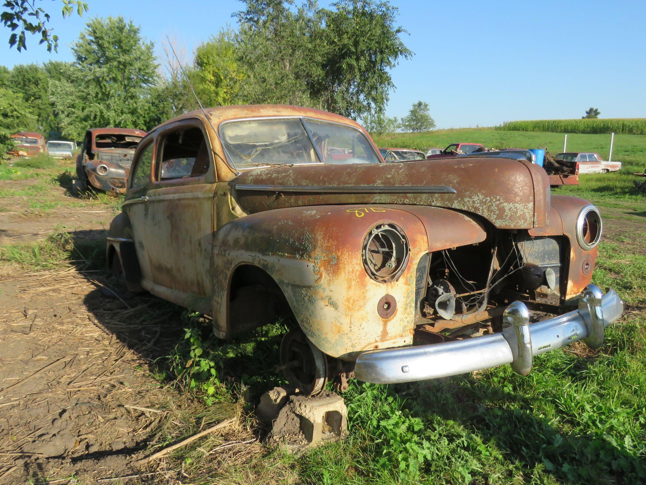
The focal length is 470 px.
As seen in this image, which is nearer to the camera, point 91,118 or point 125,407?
point 125,407

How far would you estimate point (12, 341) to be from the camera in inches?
148

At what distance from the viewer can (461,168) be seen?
8.63 ft

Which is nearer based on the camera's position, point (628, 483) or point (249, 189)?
point (628, 483)

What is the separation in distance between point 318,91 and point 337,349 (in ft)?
56.7

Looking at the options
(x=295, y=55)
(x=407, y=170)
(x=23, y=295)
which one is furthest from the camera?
(x=295, y=55)

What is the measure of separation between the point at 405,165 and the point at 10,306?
397 cm

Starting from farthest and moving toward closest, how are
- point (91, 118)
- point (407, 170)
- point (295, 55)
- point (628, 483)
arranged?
point (91, 118) > point (295, 55) > point (407, 170) > point (628, 483)

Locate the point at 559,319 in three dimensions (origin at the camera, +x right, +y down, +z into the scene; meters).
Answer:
(1.15, 0.37, 2.29)

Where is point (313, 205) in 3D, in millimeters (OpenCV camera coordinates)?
(-58, -224, 2816)

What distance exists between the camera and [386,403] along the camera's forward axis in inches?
102

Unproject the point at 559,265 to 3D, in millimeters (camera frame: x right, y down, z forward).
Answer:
(1463, 139, 2906)

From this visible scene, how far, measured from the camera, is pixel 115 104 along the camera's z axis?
22.4m

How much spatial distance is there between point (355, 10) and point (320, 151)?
15.9m

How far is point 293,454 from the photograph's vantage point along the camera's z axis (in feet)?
7.35

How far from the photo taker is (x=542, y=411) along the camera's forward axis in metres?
2.59

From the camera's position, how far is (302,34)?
676 inches

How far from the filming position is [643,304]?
13.7ft

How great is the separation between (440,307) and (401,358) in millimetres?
619

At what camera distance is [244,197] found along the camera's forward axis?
301 centimetres

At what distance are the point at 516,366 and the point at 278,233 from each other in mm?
1241

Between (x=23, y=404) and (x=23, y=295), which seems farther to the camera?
(x=23, y=295)

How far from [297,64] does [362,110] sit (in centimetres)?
329
